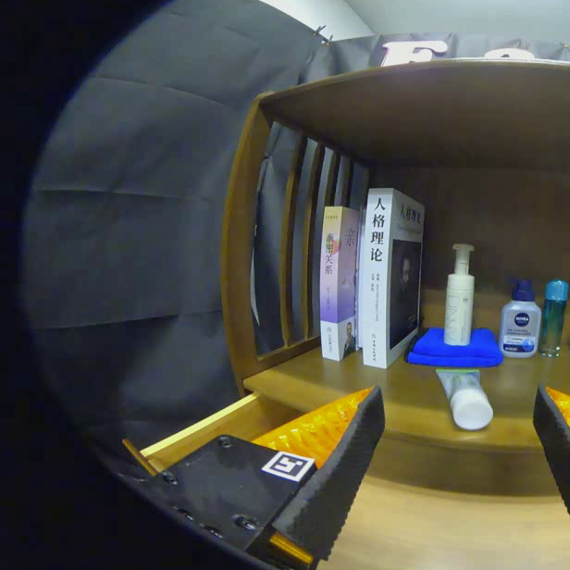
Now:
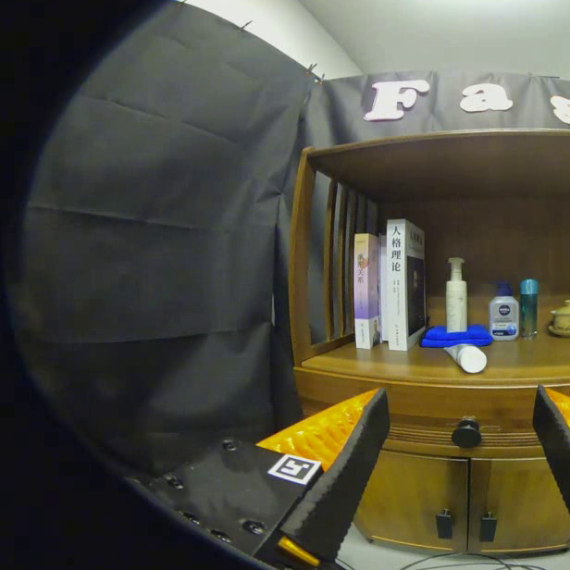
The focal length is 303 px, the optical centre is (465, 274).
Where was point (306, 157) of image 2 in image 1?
[259, 103]
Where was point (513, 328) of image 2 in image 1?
[530, 344]
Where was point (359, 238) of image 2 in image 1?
[330, 212]
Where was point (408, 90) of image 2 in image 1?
[423, 50]
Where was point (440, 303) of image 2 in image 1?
[440, 301]
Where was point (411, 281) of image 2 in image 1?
[398, 274]
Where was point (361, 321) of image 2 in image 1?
[328, 325]
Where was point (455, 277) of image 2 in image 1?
[461, 269]
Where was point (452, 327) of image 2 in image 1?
[450, 336]
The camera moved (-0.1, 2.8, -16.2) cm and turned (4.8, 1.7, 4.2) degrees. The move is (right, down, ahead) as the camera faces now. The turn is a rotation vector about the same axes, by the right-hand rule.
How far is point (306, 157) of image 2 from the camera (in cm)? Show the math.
In image 1: (259, 103)
Lens distortion: too large to triangulate
Estimated depth ≈ 42.0 cm
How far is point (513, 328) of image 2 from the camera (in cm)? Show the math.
In image 1: (530, 344)
Lens distortion: too large to triangulate
Estimated depth ≈ 60.0 cm
